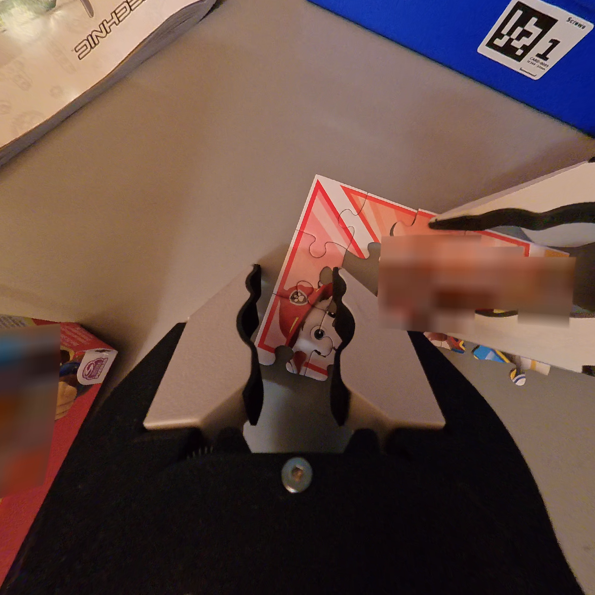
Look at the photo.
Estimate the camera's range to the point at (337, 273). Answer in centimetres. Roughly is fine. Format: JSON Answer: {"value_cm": 13}
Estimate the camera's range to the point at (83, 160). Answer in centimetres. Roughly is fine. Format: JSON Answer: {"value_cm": 16}
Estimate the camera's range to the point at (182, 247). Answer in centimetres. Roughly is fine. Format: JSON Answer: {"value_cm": 15}
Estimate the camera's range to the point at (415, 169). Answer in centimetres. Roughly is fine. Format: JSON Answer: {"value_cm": 16}
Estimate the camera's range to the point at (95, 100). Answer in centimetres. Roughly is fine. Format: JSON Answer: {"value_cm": 16}
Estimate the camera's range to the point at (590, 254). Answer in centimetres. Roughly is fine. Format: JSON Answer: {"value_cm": 16}
